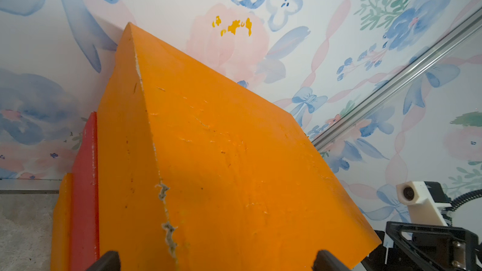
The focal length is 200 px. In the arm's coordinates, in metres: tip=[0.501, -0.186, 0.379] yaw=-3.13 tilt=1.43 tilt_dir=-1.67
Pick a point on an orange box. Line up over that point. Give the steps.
Orange box: pixel (226, 201)
Spot straight below the gripper: (208, 265)
Error right in the image ~ 0.011 m
Error up in the image ~ 0.041 m
Image right, in the arm's axes = (cos(yaw), sin(yaw)) = (cos(-3.13), sin(-3.13)) = (-1.000, -0.012)
Image up, in the arm's axes = (-sin(yaw), cos(yaw)) = (0.012, -1.000)
Move = error right * image right + error up * image up = 0.011 * (-1.000, -0.012) + 0.041 * (0.012, -1.000) = (-0.011, -0.041) m
New position = tip + move = (0.501, -0.186) + (-0.011, -0.041) = (0.490, -0.227) m
Distance to move = sqrt((-0.011)**2 + (-0.041)**2) = 0.042 m
Lined up to begin with (within 0.02 m)? 0.042 >= 0.02, so no
